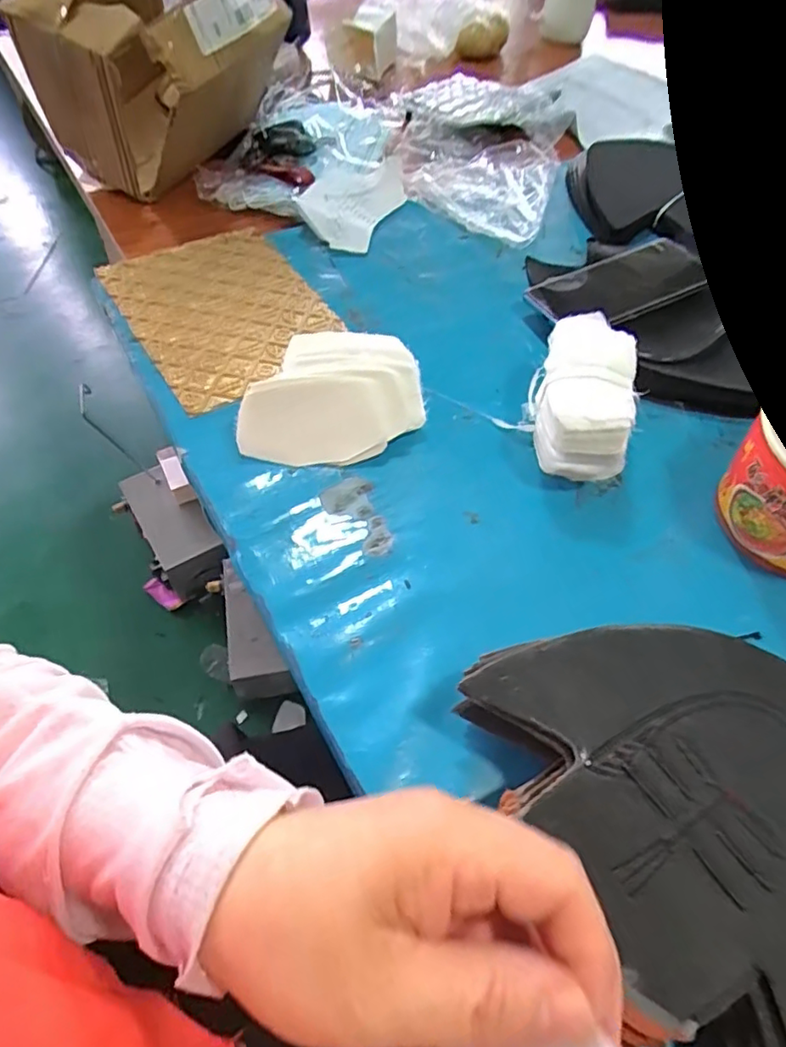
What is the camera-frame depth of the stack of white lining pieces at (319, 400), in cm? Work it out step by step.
Edges: (238, 410), (425, 410)
Physical size across the line of sight ≈ 13.4 cm
Size in pixels = 425 - 238 = 187 px
Focal length ≈ 600 px
Depth = focal length * physical size / size in pixels = 600 * 13.4 / 187 = 43.0 cm
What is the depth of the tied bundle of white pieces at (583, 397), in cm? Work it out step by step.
Edges: (602, 315), (563, 478)
Physical size across the line of sight ≈ 11.6 cm
Size in pixels = sqrt((602 - 563)^2 + (478 - 315)^2) = 168 px
Depth = focal length * physical size / size in pixels = 600 * 11.6 / 168 = 41.4 cm
